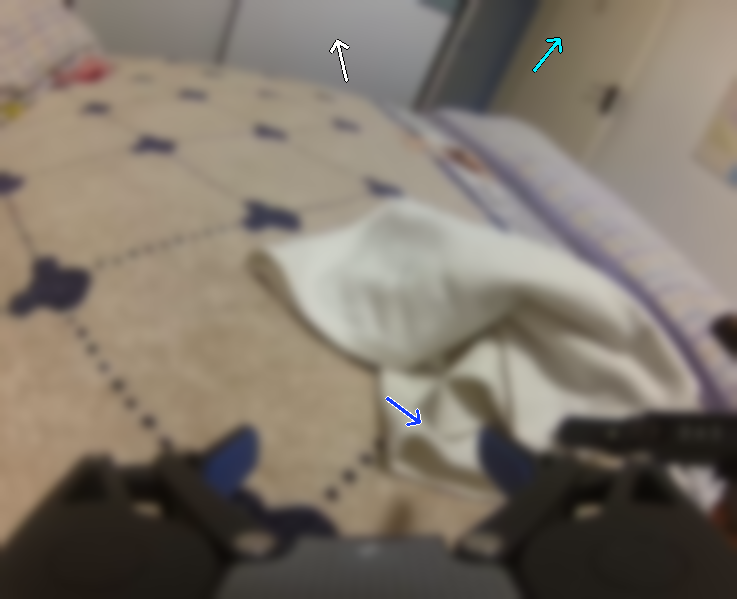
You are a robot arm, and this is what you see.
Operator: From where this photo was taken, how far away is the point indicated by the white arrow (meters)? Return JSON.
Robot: {"result_m": 1.338}
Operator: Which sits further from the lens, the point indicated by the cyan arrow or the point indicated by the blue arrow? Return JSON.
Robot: {"result": "point indicated by the cyan arrow"}
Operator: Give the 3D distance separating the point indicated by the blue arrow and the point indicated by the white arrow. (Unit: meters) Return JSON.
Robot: {"result_m": 1.607}
